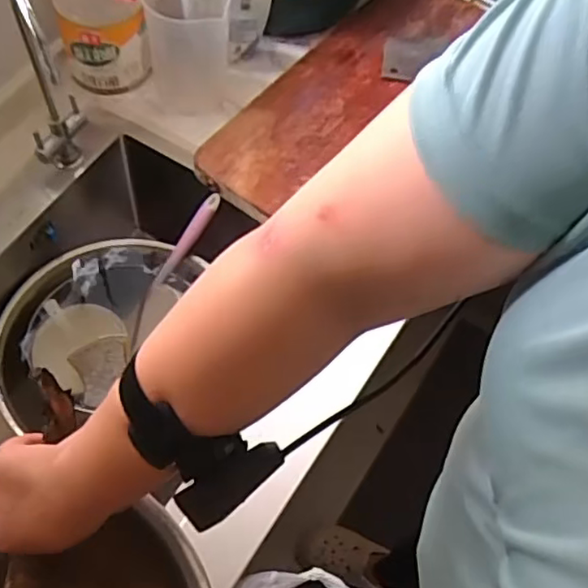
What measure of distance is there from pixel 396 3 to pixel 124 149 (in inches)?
18.09

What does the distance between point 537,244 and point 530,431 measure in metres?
0.076

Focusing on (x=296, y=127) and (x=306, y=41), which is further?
(x=306, y=41)

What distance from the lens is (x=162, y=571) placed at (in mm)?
596

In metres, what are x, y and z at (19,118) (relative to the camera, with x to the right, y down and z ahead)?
(-0.358, -0.218, 0.806)

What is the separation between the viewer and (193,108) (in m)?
0.910

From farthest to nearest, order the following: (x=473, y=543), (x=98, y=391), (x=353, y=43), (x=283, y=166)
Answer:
(x=353, y=43) → (x=283, y=166) → (x=98, y=391) → (x=473, y=543)

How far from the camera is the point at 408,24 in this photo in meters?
0.982

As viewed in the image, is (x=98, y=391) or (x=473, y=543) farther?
(x=98, y=391)

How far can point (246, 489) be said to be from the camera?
369 mm

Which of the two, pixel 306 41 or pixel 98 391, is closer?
pixel 98 391

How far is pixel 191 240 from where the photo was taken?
2.756ft

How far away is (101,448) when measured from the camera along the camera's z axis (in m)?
0.353

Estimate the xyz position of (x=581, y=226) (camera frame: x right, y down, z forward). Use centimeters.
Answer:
(10.8, -2.2, 25.4)

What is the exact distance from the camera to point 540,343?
24.5 cm

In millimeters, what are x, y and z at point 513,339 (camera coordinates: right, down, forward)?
(89, 22, 263)

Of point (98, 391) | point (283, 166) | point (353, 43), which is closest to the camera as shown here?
point (98, 391)

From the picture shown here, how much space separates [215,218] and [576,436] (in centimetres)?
66.4

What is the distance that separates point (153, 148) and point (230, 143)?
11.9cm

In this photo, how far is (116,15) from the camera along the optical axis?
0.804 metres

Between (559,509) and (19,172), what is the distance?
778 millimetres

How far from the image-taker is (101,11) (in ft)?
2.634

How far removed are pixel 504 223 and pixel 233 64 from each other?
30.37 inches
